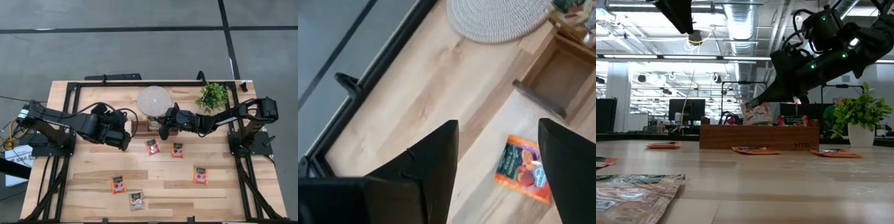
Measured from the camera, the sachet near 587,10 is 28.1 cm away.
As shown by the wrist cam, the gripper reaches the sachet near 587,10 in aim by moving up.
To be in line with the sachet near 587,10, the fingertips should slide 11.4 cm to the right.
